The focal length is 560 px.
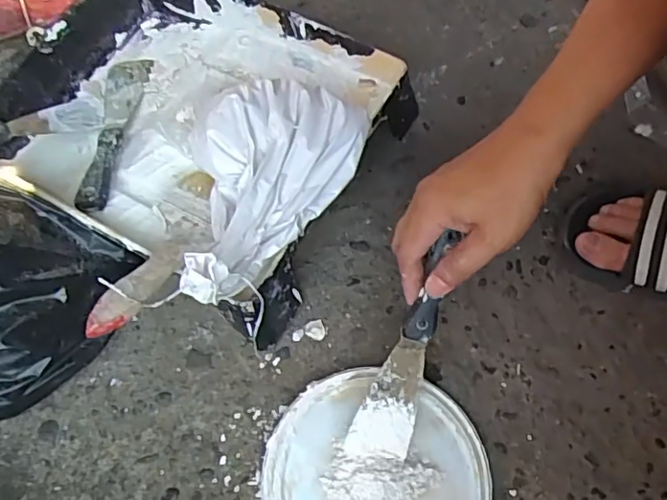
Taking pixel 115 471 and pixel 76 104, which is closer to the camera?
pixel 115 471

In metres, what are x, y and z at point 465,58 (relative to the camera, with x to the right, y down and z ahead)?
(0.150, -0.218, 0.642)

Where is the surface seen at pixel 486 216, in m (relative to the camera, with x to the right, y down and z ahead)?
(0.100, -0.022, 0.369)

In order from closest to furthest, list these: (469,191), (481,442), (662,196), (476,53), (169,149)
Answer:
1. (469,191)
2. (481,442)
3. (662,196)
4. (169,149)
5. (476,53)

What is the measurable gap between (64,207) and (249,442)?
0.262 metres

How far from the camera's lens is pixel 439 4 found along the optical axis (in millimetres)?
678

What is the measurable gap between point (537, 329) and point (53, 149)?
0.520m

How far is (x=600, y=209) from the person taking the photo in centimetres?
52.8

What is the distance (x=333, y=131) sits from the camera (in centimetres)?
48.3

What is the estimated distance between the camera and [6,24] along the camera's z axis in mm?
660

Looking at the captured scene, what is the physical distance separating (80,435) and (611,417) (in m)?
0.459

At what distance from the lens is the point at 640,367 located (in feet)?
1.611

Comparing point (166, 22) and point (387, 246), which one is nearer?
point (387, 246)

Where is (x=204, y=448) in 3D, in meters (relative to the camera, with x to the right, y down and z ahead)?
(-0.110, 0.170, 0.480)

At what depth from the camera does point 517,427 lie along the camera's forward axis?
0.475 meters

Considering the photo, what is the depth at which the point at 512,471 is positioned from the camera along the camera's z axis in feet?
1.510

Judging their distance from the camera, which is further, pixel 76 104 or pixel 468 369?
pixel 76 104

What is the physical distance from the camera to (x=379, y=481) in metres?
0.430

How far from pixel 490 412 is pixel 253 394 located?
20.7 centimetres

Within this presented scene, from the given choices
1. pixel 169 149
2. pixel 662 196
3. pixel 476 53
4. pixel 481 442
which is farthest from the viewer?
pixel 476 53

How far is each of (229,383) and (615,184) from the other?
427 millimetres

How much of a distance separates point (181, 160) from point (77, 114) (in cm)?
14.0

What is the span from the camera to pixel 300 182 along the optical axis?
1.523 feet
